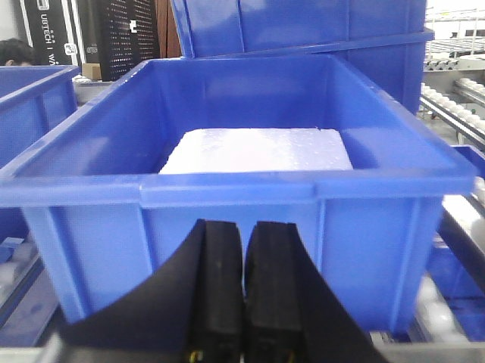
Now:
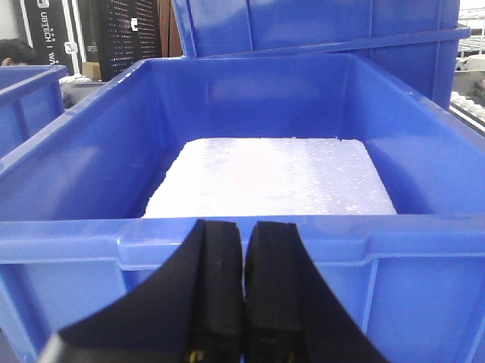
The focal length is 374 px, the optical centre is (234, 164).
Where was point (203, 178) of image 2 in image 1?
[200, 160]
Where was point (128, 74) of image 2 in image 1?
[134, 73]
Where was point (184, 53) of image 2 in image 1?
[183, 54]
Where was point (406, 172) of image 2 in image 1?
[368, 152]
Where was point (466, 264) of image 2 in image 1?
[389, 206]
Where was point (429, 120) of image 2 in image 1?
[382, 108]
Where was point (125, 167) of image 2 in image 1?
[133, 153]
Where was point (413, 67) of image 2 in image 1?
[386, 67]
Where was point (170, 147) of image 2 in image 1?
[170, 138]
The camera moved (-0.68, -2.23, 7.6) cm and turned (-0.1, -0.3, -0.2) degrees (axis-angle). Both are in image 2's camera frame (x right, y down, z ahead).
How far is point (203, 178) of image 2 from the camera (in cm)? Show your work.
Same point in image 1: (200, 160)
Lens distortion: small
Corrected for the turn = (200, 160) rotated by (0.1, 0.3, 0.2) degrees = (202, 159)
Parallax in y = 159 - 178 = -19 px
Pixels from centre = 159 - 164 = -5 px
Depth = (focal length · move down - pixels from centre · move ahead) / parallax = (374 · (-2.23) - (-5) · 7.6) / (-19) = (-834.02 - (-38)) / (-19) = -796.02 / (-19) = 41.9 cm
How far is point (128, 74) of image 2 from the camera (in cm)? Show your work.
Same point in image 1: (134, 73)
Lens distortion: small
Corrected for the turn = (134, 73) rotated by (0.1, 0.3, 0.2) degrees = (136, 72)
Parallax in x = 136 - 128 = 8 px, too small to triangulate
Depth by eye ≈ 52.7 cm
